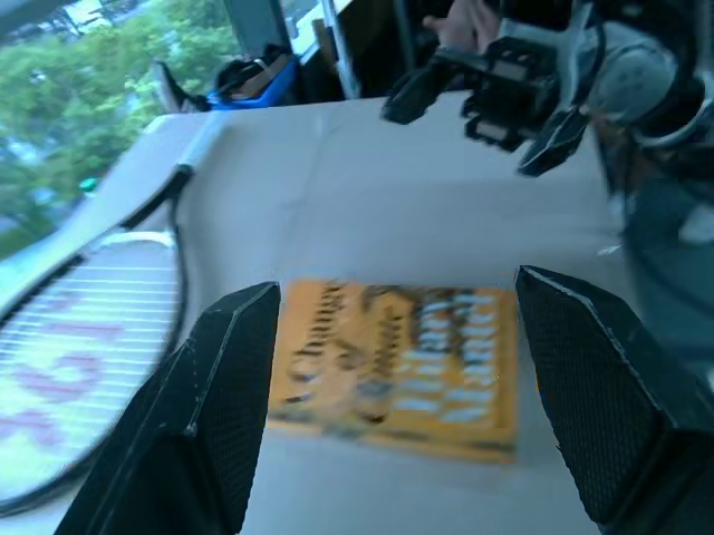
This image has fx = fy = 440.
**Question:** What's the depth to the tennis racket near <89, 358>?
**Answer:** 43.7 cm.

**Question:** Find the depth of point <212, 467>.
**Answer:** 6.3 cm.

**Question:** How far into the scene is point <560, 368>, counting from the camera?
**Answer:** 8.2 cm.

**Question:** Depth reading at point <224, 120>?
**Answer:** 71.7 cm.

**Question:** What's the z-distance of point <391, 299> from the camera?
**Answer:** 40.3 cm.

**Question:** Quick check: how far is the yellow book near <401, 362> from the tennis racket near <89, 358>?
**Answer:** 31.4 cm.

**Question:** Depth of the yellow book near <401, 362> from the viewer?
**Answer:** 36.1 cm.

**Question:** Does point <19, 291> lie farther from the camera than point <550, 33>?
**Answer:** Yes.

